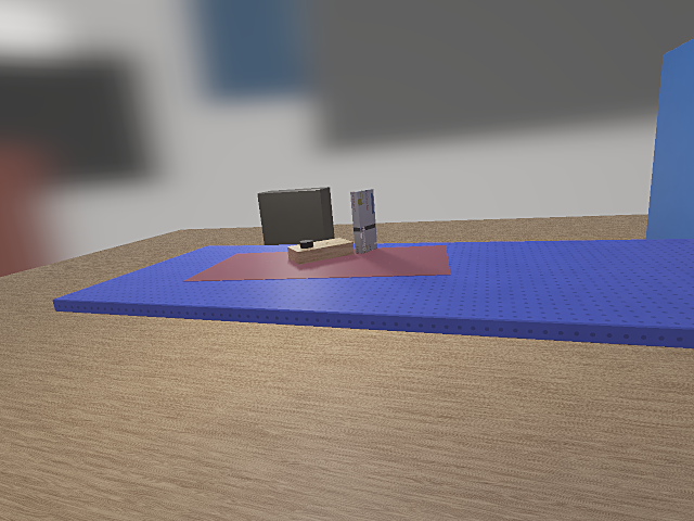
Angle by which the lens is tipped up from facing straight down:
76 degrees
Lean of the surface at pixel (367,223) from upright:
0 degrees
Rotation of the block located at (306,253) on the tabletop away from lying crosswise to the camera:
25 degrees
